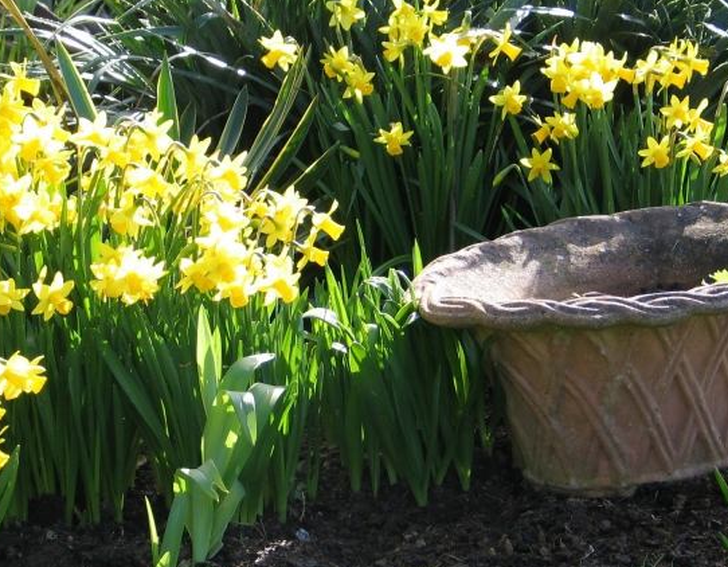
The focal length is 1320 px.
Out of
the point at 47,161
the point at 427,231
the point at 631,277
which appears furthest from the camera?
the point at 427,231

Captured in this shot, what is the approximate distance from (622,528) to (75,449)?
35.6 inches

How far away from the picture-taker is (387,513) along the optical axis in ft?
7.50

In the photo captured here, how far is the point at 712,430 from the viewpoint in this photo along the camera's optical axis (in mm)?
2242

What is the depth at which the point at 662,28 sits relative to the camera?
11.4 feet

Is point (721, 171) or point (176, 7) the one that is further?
point (176, 7)

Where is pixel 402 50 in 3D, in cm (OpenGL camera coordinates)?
(8, 51, -288)

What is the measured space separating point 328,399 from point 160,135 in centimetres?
55

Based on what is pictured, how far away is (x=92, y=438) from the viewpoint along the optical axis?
2148 millimetres

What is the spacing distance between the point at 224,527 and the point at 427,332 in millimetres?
532

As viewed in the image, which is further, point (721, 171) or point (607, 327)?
point (721, 171)

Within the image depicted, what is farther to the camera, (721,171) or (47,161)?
(721,171)

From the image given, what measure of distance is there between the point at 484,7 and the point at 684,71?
894 millimetres

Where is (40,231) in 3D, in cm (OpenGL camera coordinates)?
(-53, 9, -216)

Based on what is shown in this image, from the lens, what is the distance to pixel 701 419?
7.28ft

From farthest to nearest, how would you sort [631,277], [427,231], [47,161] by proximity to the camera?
[427,231] > [631,277] > [47,161]

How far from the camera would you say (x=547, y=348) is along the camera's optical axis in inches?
84.8

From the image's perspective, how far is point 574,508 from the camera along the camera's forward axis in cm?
222

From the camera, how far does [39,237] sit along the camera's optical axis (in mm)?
2179

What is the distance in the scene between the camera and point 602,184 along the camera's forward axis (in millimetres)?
2983

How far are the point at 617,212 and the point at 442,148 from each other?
413mm

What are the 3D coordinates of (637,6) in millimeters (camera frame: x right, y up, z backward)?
(724, 735, -3490)

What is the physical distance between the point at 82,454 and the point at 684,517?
99 centimetres
